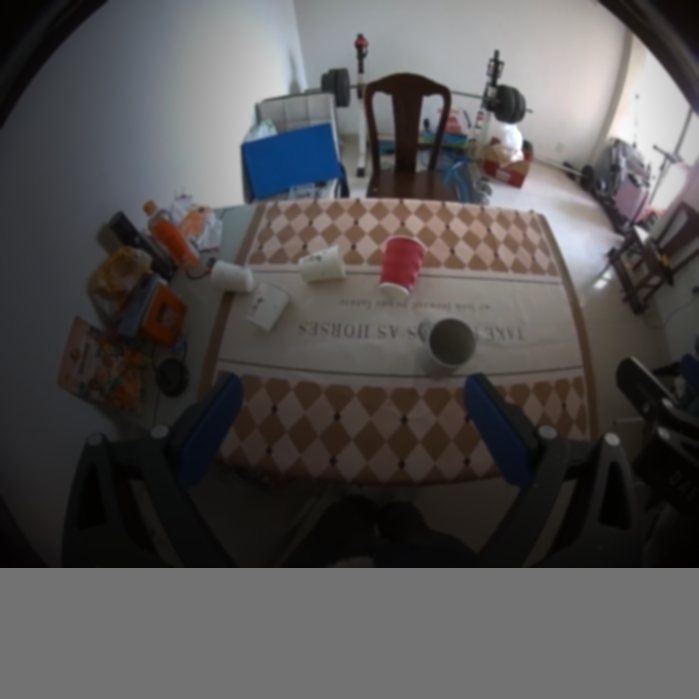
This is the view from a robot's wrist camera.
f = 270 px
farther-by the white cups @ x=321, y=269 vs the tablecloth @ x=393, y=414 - 4 inches
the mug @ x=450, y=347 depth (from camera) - 18 inches
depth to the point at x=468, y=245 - 25 inches
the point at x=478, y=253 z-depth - 24 inches
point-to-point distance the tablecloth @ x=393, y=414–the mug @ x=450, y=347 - 6 inches
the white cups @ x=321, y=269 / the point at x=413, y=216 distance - 12 inches
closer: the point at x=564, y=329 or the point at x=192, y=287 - The point at x=564, y=329
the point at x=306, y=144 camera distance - 44 inches
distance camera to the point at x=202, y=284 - 24 inches
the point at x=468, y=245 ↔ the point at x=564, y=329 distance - 13 inches
